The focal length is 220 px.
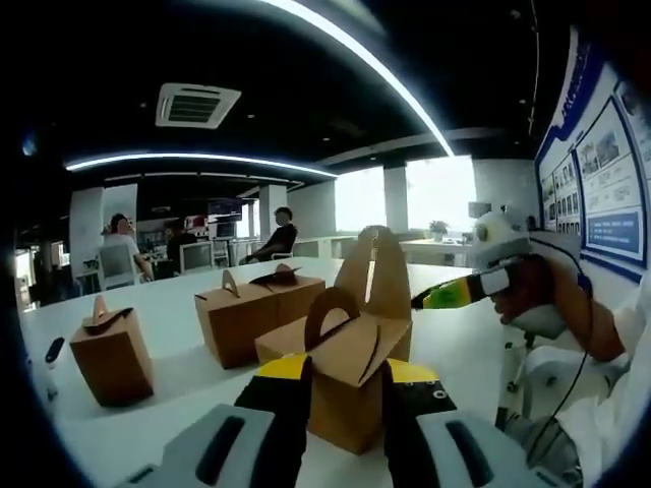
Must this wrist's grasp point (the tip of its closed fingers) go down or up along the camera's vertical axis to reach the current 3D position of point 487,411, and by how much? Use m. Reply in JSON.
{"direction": "down", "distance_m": 0.090}

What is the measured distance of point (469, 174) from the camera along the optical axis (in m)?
3.638

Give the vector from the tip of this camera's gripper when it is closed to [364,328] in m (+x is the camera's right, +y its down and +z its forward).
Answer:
(0.020, -0.002, 0.024)

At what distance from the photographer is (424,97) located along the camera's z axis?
2081mm

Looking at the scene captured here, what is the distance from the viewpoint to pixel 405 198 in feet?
14.986

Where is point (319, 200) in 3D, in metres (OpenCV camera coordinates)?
(-0.580, -1.660, 5.769)

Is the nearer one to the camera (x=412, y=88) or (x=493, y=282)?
(x=493, y=282)

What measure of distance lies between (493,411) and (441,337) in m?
0.166

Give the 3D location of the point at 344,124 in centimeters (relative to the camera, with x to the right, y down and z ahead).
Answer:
(5.6, -225.9, 305.0)

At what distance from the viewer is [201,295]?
0.257 metres

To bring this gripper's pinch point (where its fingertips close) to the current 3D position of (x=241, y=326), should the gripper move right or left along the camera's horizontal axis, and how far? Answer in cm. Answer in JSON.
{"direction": "left", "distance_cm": 12.0}

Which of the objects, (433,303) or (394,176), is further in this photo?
(394,176)

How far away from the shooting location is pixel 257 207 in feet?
18.352

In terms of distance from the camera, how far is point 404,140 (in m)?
3.656

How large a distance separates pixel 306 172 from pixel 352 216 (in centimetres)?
170.4

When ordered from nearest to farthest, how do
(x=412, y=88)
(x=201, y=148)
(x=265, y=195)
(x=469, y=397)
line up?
1. (x=469, y=397)
2. (x=412, y=88)
3. (x=201, y=148)
4. (x=265, y=195)

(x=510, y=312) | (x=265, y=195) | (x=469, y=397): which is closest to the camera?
(x=469, y=397)

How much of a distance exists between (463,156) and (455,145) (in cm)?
31.7

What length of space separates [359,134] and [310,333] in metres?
4.153

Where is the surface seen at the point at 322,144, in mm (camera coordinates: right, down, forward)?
(-360, -2326, 3859)

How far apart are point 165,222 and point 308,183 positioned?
419.8cm

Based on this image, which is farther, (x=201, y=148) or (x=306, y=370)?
(x=201, y=148)

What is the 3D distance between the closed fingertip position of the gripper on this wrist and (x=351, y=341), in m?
0.015

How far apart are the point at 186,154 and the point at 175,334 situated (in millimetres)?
3804

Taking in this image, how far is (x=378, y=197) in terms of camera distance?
16.140ft

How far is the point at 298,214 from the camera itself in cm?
624.8

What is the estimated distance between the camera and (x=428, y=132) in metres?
3.298
